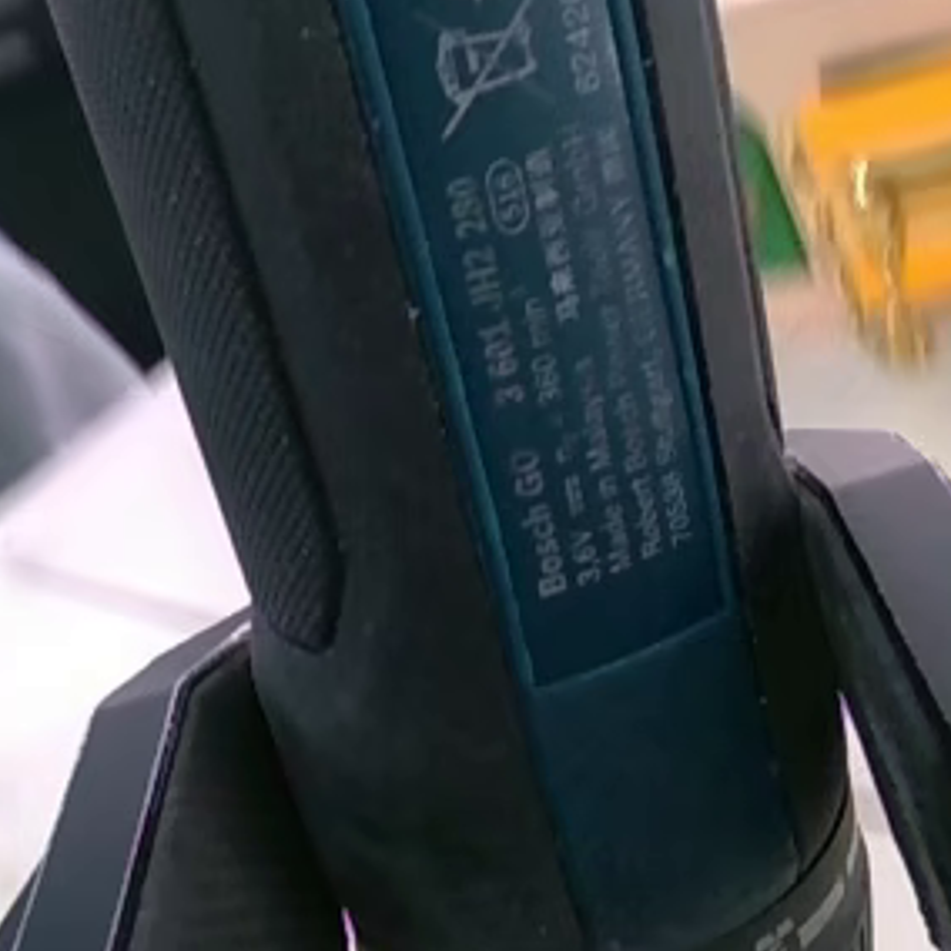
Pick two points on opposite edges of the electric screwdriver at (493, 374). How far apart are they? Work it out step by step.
Real size ≈ 3.0 cm
Edge pixels: (196, 427), (760, 328)
Size in pixels = sqrt((760 - 196)^2 + (427 - 328)^2) = 573 px
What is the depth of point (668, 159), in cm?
6.4
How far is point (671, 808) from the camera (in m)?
0.074
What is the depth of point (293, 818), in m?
0.084
